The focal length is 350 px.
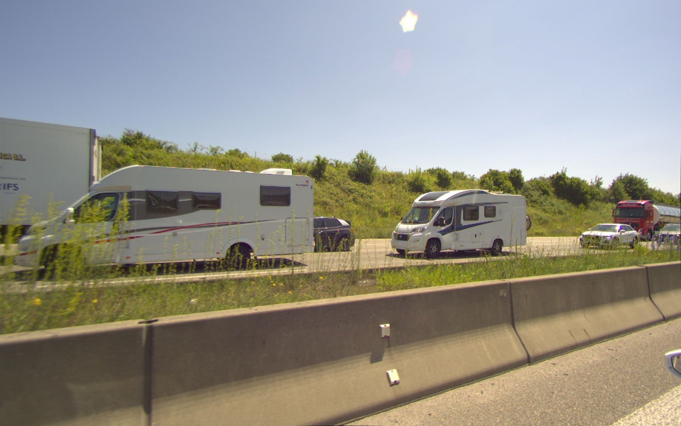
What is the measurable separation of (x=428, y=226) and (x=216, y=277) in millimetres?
11548

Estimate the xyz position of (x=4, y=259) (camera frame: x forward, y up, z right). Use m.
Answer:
(2.53, -0.31, -2.46)

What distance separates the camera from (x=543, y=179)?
55.5 meters

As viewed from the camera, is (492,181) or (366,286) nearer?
(366,286)

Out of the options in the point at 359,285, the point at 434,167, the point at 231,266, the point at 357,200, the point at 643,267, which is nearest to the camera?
the point at 231,266

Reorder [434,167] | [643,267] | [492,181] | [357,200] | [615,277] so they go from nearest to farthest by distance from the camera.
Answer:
[615,277] < [643,267] < [357,200] < [492,181] < [434,167]

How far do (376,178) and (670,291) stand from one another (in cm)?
3532

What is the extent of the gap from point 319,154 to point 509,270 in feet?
105

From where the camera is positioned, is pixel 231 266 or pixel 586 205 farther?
pixel 586 205

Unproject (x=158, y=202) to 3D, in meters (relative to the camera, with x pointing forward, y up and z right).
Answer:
(9.03, 0.31, -4.77)

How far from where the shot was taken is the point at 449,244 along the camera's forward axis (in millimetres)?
14593

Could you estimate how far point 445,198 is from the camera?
14.4m

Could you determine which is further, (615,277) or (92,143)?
(92,143)

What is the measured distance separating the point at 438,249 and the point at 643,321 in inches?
354

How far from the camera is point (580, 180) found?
59.7 meters

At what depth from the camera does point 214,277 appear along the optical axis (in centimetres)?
360

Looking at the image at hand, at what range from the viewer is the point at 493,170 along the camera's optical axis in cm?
5072

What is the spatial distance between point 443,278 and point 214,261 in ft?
7.86

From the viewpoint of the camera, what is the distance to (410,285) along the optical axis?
360 cm

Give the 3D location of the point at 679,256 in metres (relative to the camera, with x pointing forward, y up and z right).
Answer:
(6.78, -0.76, 6.53)

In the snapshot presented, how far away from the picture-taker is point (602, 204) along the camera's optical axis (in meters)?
62.0

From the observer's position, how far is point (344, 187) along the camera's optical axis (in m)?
34.6

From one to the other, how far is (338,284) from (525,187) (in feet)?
182
